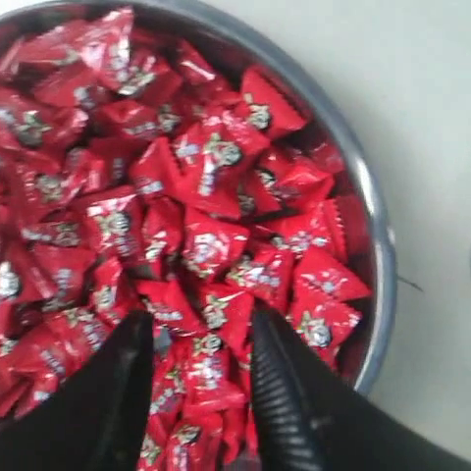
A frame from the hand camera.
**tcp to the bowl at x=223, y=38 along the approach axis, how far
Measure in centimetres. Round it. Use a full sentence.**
The axial distance from the jaws to the bowl at x=223, y=38 is 9 cm.

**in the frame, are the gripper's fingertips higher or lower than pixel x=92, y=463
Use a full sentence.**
In the frame, the gripper's fingertips appear higher than pixel x=92, y=463.

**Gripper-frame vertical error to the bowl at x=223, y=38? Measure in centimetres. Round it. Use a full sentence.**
In gripper coordinates, the vertical correction needed to align with the bowl at x=223, y=38 is 7 cm up.

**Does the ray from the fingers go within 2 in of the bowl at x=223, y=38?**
No

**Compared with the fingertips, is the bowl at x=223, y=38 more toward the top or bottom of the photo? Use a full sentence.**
The bowl at x=223, y=38 is closer to the top edge than the fingertips.

